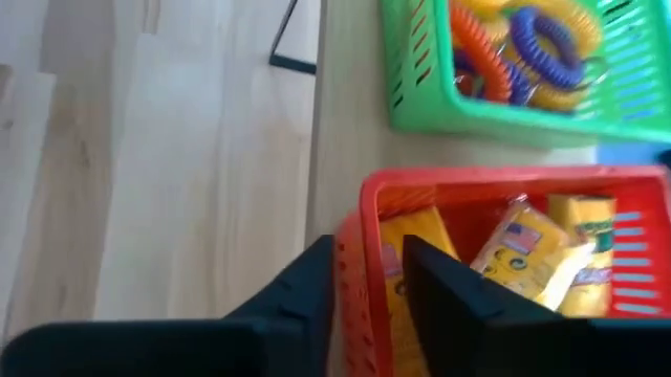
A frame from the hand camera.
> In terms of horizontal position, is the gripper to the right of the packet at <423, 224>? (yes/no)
no
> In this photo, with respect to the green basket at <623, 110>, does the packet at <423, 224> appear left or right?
left
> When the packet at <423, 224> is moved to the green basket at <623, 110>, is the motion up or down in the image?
up
